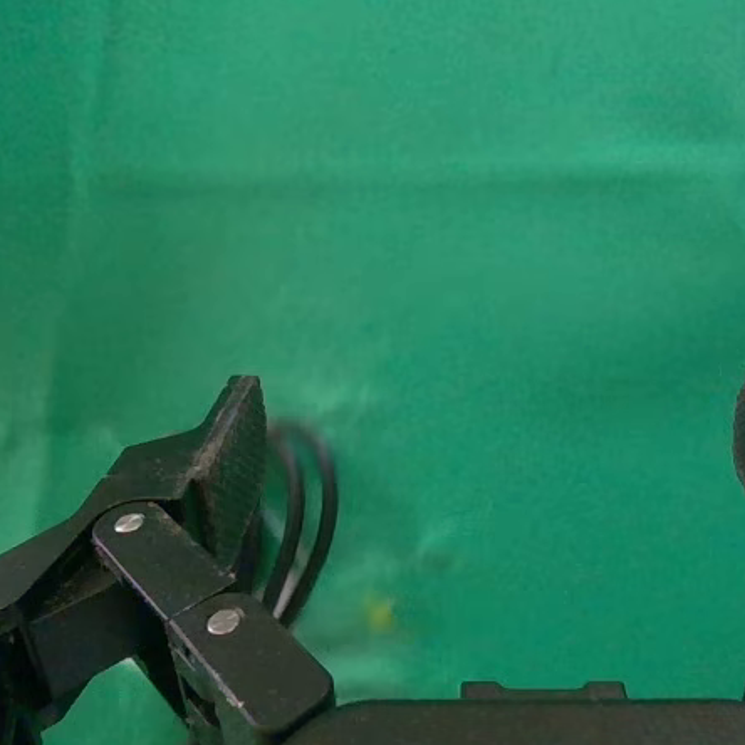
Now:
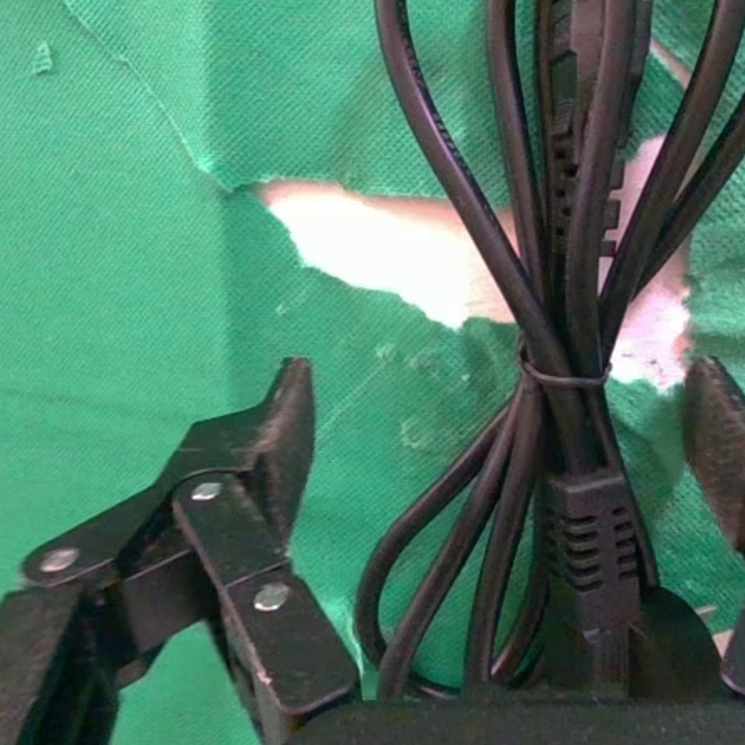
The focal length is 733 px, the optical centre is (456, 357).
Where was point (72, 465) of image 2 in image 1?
out of view
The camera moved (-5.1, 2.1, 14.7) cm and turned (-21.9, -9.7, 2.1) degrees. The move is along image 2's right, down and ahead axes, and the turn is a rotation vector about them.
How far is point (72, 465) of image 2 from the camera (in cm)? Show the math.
In image 1: out of view, so can't triangulate
Depth by eye ~ 22.3 cm
